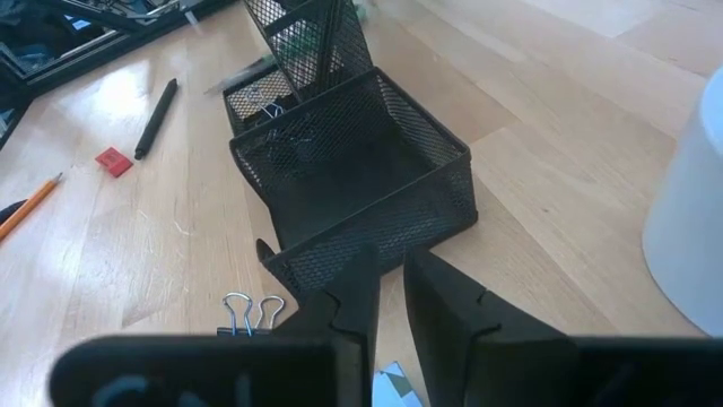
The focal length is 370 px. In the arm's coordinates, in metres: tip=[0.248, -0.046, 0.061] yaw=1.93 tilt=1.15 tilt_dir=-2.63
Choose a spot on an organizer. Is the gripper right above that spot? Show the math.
Organizer: at (353, 163)
Going straight down, the gripper lands at: (437, 358)
Offset right in the image ≈ -0.039 m
Offset up in the image ≈ 0.135 m
Image right, in the arm's axes = (cos(yaw), sin(yaw)) = (cos(1.93), sin(1.93)) = (-0.352, 0.936)
Image up, in the arm's axes = (-sin(yaw), cos(yaw)) = (-0.936, -0.352)
Move = offset right · image right + offset up · image up = -0.039 · (-0.352, 0.936) + 0.135 · (-0.936, -0.352) = (-0.113, -0.084) m
Target = tip + move = (0.248, -0.046) + (-0.113, -0.084) = (0.135, -0.130) m
Distance to move = √((-0.113)² + (-0.084)²) = 0.141 m
Lined up (within 0.02 m)? 0.141 ≥ 0.02, so no
